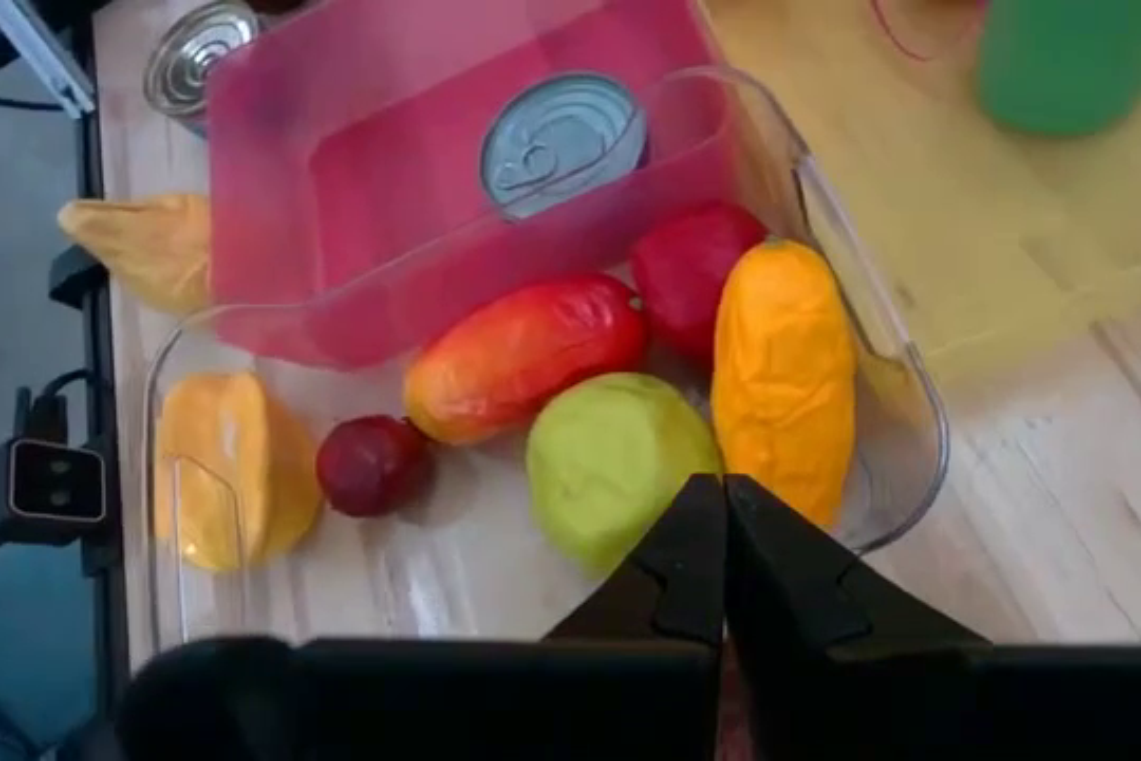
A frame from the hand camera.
i wonder if the small red fruit near (375,459) is wider than 100 mm
1. No
2. Yes
1
Any idea how far the orange fruit near (782,381) is from the red-orange mango near (525,354)?
1. 203 mm
2. 61 mm
3. 112 mm
4. 34 mm
3
Based on this photo, what's the distance between the small red fruit near (375,459) and the red apple near (698,267)?
1. 165 mm
2. 555 mm
3. 90 mm
4. 302 mm
1
Next: the green fruit near (622,466) or the red-orange mango, which is closer to the camera?
1. the red-orange mango
2. the green fruit
2
